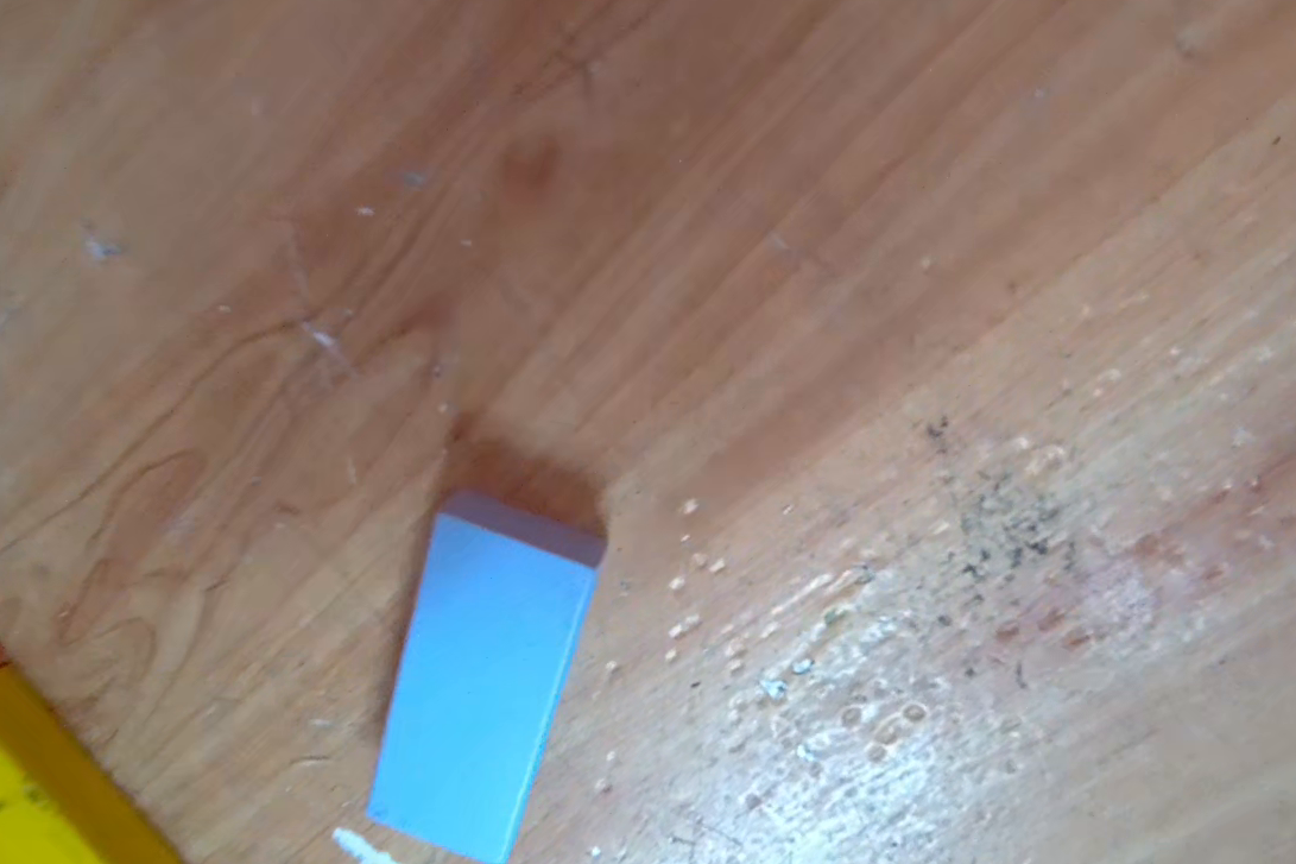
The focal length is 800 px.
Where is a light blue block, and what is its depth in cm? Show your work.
Position in the image: (512, 565)
Edge pixels: (426, 841), (527, 513)
Apparent size = √((527 - 426)² + (841 - 513)²) = 343 px
Physical size ≈ 6.3 cm
Depth = focal length × physical size / apparent size = 800 × 6.3 / 343 = 14.7 cm
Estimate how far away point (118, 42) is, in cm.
13.4
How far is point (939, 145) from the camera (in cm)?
12.4
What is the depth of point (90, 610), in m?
0.166
